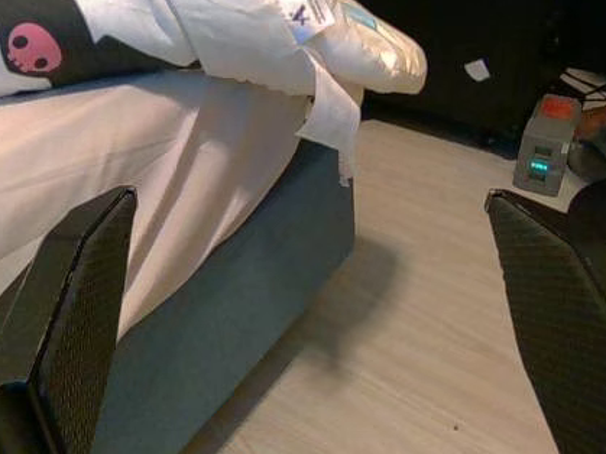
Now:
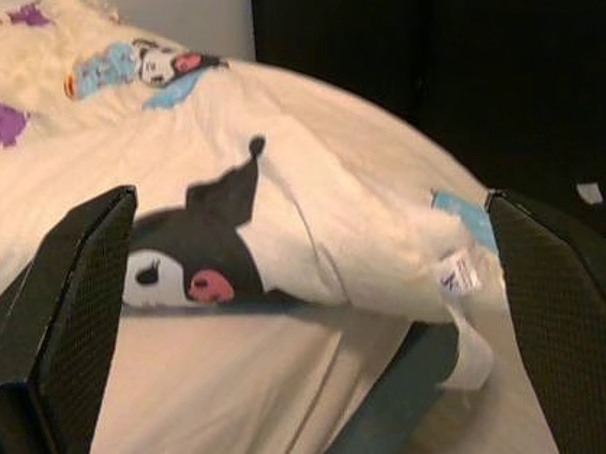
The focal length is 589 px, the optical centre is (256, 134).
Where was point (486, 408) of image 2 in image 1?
[395, 282]
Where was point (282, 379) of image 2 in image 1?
[127, 147]
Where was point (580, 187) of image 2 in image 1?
[468, 66]
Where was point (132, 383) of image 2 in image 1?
out of view
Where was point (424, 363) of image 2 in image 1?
[315, 204]
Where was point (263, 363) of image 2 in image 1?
[102, 128]
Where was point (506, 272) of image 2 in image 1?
on the gripper
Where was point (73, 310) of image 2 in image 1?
on the gripper
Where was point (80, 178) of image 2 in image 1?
out of view
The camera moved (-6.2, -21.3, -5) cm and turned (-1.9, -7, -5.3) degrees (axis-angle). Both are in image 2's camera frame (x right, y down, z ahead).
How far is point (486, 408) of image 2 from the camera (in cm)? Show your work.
In image 1: (395, 282)
Lens distortion: small
Without the rotation = (395, 282) rotated by (1.9, 7, 5.3) degrees = (458, 282)
Shift in y = 282 - 408 = -126 px
Pixels from centre = 282 - 134 = 148 px
Depth = (focal length · move down - pixels from centre · move ahead) / shift = (589 · (-21.3) - 148 · (-5)) / (-126) = (-12545.7 - (-740)) / (-126) = -11805.7 / (-126) = 93.7 cm
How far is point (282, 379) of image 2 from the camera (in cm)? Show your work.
In image 1: (127, 147)
Lens distortion: small
Without the rotation = (127, 147) rotated by (1.9, 7, 5.3) degrees = (201, 119)
Shift in y = 119 - 379 = -260 px
Pixels from centre = 119 - 134 = -15 px
Depth = (focal length · move down - pixels from centre · move ahead) / shift = (589 · (-21.3) - (-15) · (-5)) / (-260) = (-12545.7 - 75) / (-260) = -12620.7 / (-260) = 48.5 cm
